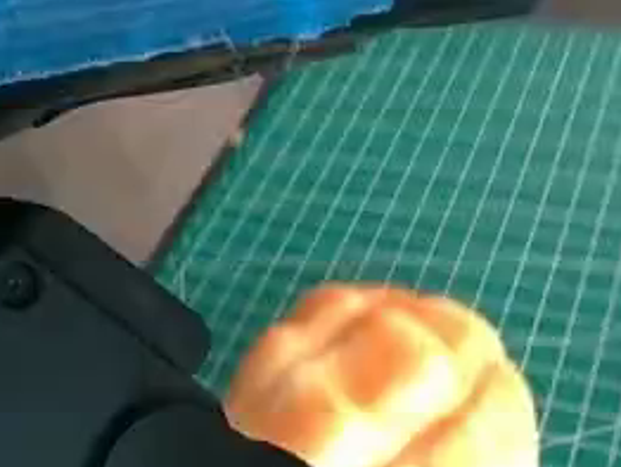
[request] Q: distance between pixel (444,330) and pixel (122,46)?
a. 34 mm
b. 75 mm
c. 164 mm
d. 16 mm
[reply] c.
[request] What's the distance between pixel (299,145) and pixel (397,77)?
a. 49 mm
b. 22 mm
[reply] a.
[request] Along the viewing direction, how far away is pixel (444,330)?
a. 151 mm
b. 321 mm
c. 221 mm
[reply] c.
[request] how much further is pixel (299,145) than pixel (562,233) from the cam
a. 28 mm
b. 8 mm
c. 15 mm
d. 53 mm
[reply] d.
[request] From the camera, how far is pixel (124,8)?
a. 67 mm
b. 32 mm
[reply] a.
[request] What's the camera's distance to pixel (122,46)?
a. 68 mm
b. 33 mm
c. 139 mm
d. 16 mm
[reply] a.
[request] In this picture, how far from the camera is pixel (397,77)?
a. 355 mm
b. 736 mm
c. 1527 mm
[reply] a.
